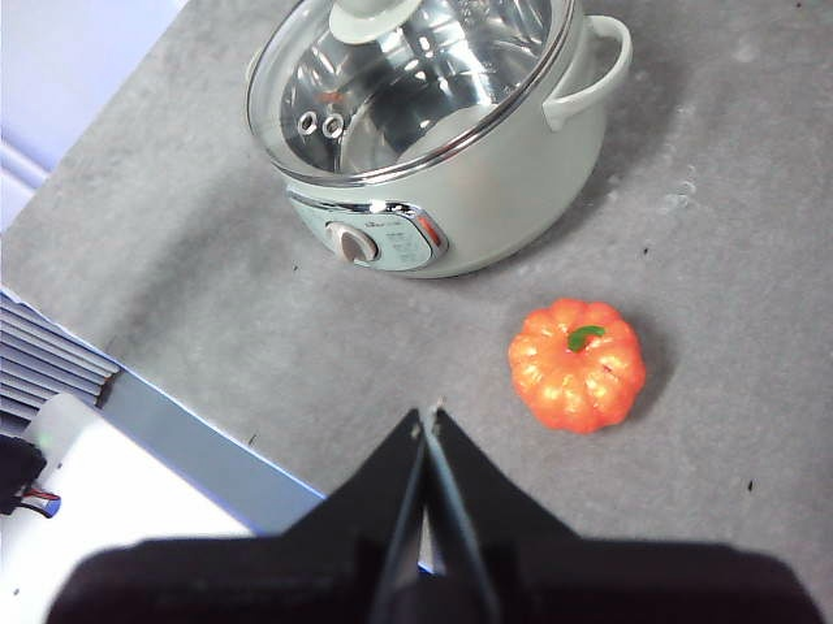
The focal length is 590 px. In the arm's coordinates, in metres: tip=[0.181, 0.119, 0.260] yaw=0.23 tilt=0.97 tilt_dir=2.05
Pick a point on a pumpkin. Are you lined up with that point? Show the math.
Pumpkin: at (577, 365)
Spot straight below the gripper: (574, 577)
Offset right in the image ≈ 0.022 m
Offset up in the image ≈ 0.105 m
Image right, in the arm's axes = (cos(yaw), sin(yaw)) = (cos(0.23), sin(0.23)) = (0.974, 0.228)
Image up, in the arm's axes = (-sin(yaw), cos(yaw)) = (-0.228, 0.974)
Move = offset right × image right + offset up × image up = 0.022 × (0.974, 0.228) + 0.105 × (-0.228, 0.974) = (-0.003, 0.107) m
New position = tip + move = (0.181, 0.119) + (-0.003, 0.107) = (0.178, 0.226) m
Length of the move = √((-0.003)² + 0.107²) = 0.107 m
Lined up (within 0.02 m)? 0.107 ≥ 0.02, so no
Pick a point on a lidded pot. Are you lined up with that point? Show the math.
Lidded pot: at (444, 195)
Spot straight below the gripper: (574, 577)
Offset right in the image ≈ -0.037 m
Offset up in the image ≈ 0.202 m
Image right, in the arm's axes = (cos(yaw), sin(yaw)) = (cos(0.23), sin(0.23)) = (0.974, 0.228)
Image up, in the arm's axes = (-sin(yaw), cos(yaw)) = (-0.228, 0.974)
Move = offset right × image right + offset up × image up = -0.037 × (0.974, 0.228) + 0.202 × (-0.228, 0.974) = (-0.082, 0.188) m
New position = tip + move = (0.181, 0.119) + (-0.082, 0.188) = (0.099, 0.307) m
Length of the move = √((-0.082)² + 0.188²) = 0.205 m
Lined up (within 0.02 m)? 0.205 ≥ 0.02, so no
